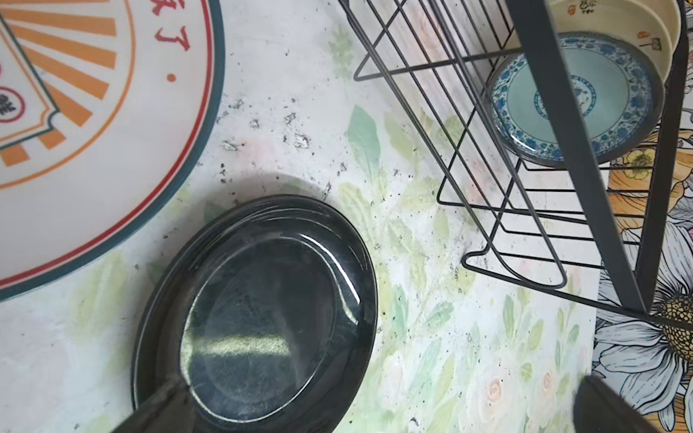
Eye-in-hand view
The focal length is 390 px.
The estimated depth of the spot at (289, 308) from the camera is 25 centimetres.
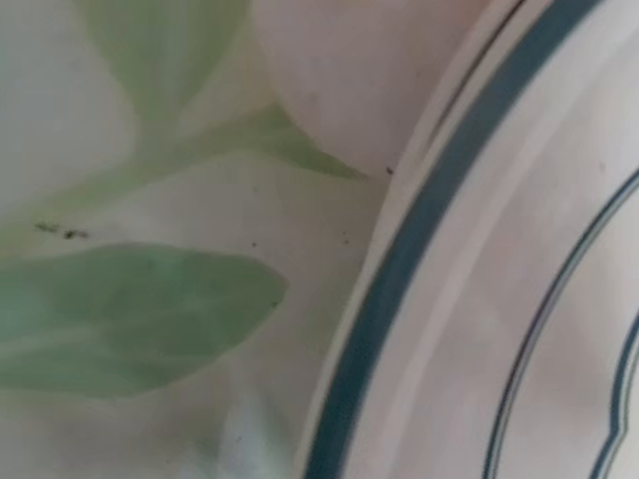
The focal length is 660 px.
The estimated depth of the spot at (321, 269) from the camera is 11 centimetres.
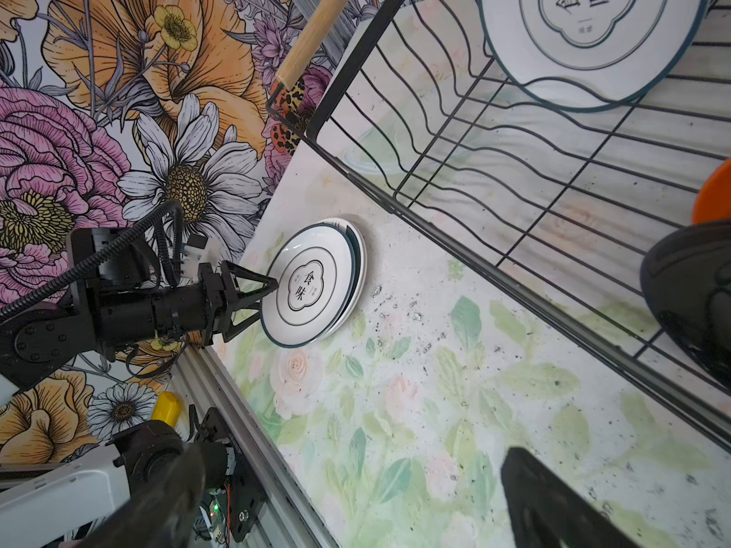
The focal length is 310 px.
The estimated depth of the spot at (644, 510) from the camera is 21 centimetres.
